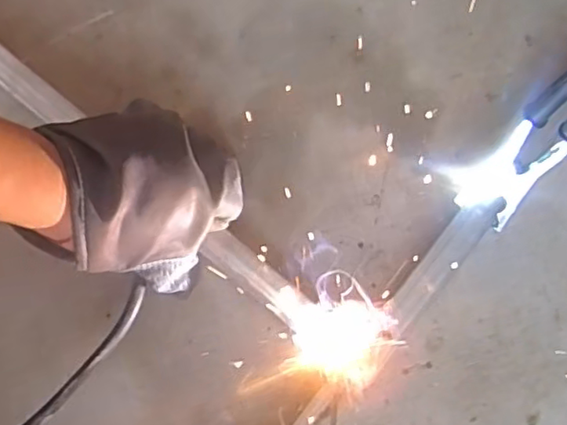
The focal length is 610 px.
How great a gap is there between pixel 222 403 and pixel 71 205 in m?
0.187

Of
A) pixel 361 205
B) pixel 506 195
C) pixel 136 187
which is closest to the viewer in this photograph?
pixel 136 187

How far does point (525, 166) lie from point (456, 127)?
0.103 m

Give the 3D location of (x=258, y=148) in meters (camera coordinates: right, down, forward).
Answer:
(-0.020, -0.052, 0.500)

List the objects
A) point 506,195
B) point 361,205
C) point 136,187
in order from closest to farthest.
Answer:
point 136,187 < point 506,195 < point 361,205

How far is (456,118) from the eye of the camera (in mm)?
500

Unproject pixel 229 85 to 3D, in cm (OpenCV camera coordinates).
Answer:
(-4.5, -10.6, 51.6)

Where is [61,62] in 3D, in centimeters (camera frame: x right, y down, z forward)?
(-19.2, -13.0, 53.8)

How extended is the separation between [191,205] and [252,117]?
5.22 inches

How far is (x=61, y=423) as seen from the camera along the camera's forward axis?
0.450 meters

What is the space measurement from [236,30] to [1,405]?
350 mm

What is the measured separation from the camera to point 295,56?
0.519 meters

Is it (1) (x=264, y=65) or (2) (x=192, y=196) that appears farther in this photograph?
(1) (x=264, y=65)

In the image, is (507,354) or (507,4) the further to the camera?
(507,4)

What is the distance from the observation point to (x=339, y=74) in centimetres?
51.0

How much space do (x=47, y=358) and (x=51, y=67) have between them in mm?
247

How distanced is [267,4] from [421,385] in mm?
340

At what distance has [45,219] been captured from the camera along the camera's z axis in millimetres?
352

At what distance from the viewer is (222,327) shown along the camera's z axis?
0.459 metres

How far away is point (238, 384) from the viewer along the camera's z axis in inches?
17.69

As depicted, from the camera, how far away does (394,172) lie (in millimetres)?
485

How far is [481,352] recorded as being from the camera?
1.476ft

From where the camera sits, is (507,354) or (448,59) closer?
(507,354)
